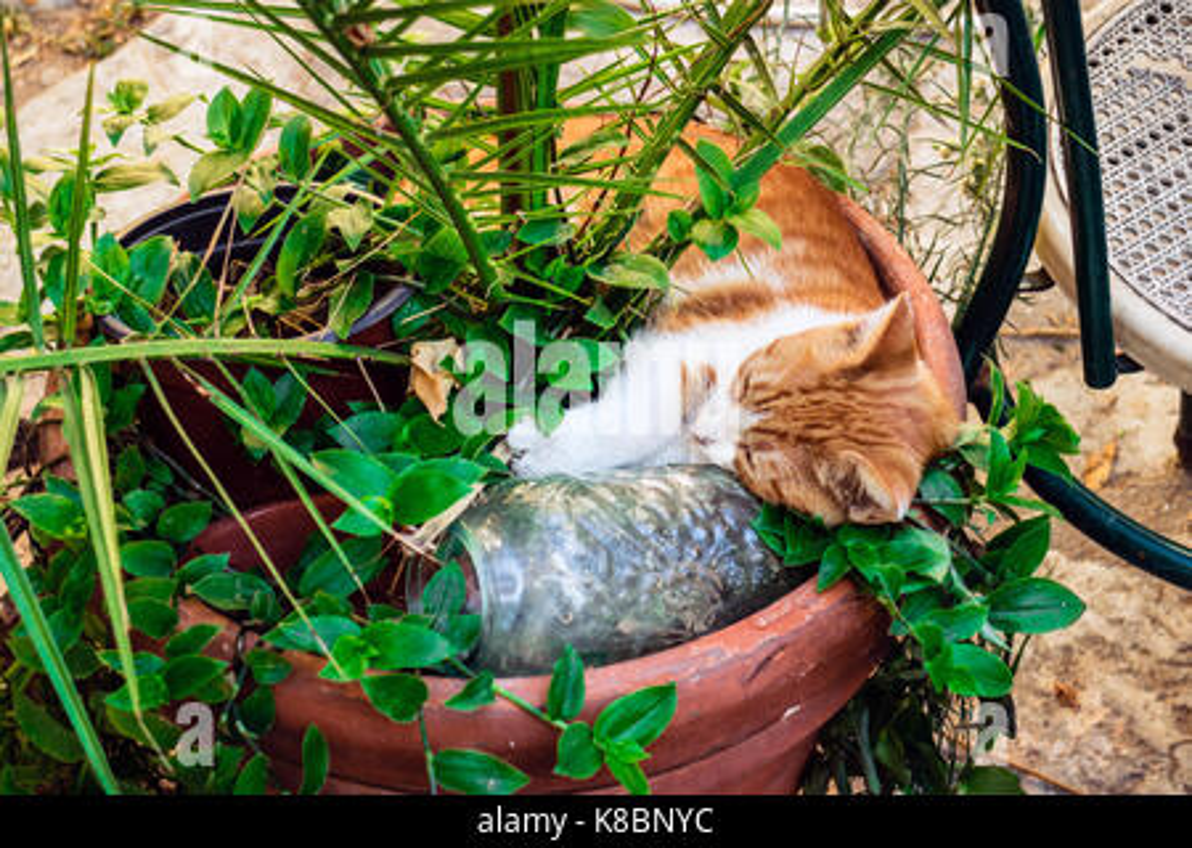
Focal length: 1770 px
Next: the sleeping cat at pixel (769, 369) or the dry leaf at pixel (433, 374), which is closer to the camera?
the dry leaf
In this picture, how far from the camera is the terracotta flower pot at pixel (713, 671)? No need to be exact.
about 773 mm
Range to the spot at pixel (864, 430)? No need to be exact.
about 931 mm
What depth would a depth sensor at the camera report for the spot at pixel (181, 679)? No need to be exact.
about 759 mm
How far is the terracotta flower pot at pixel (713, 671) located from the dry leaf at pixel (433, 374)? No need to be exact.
about 199 mm
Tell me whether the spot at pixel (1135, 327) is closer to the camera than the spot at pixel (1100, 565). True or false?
true
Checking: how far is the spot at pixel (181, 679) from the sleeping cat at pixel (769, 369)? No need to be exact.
about 387 mm
